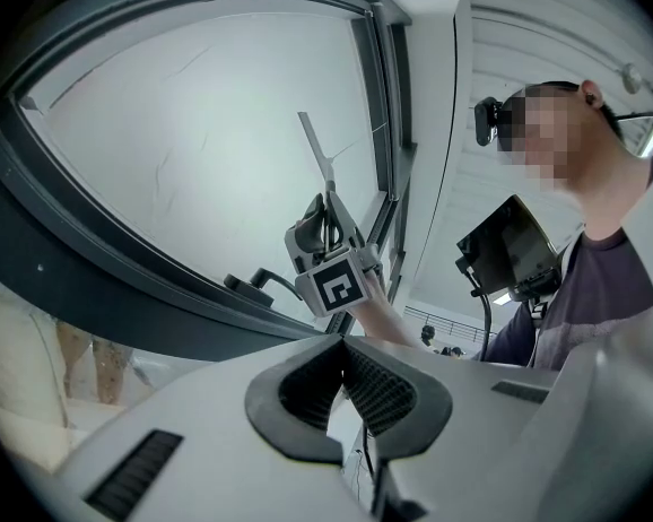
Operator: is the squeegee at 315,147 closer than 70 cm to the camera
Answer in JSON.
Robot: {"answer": true}
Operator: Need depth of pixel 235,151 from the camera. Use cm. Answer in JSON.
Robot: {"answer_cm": 21.5}
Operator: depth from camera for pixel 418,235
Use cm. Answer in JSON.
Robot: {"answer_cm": 205.8}
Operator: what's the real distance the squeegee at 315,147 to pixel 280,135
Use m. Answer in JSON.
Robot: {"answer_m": 0.105}
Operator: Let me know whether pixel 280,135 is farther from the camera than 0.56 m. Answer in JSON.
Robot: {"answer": false}
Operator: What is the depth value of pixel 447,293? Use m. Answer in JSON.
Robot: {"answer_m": 3.290}
